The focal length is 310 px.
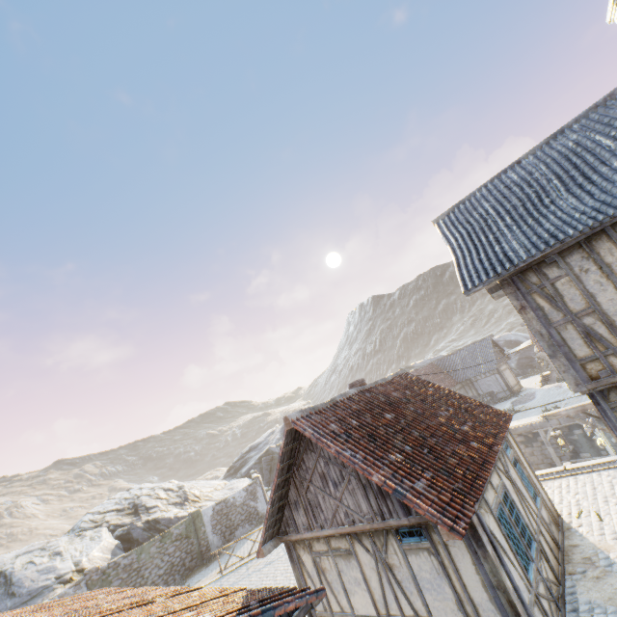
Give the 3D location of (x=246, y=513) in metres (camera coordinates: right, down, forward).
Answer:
(-4.95, 16.31, 24.56)

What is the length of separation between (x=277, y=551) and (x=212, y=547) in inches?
295

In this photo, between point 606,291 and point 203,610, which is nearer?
point 203,610

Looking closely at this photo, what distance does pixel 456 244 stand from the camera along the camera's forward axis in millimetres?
9086

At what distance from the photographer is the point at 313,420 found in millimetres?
8141

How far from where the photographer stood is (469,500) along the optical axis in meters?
6.31

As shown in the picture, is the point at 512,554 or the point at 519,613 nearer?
the point at 519,613

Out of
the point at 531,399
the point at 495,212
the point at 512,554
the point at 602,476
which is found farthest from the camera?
the point at 531,399

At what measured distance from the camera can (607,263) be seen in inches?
255

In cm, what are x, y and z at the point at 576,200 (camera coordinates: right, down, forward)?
(600, -243, 692)

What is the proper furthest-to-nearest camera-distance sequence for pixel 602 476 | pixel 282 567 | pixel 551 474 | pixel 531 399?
pixel 531 399, pixel 282 567, pixel 551 474, pixel 602 476

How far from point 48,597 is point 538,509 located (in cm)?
2337

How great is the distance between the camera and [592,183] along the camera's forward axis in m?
6.94

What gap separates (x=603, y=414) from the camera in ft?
22.7

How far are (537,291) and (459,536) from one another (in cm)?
544

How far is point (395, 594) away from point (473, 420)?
5433 mm

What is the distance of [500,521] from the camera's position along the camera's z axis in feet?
22.4

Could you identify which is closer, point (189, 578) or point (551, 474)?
point (551, 474)

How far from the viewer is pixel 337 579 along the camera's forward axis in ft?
26.5

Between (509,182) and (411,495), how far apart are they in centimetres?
871

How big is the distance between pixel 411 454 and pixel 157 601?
688 cm

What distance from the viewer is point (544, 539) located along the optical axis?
7.95m

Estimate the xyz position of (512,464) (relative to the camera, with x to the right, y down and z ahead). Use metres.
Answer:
(5.95, 4.55, 9.01)
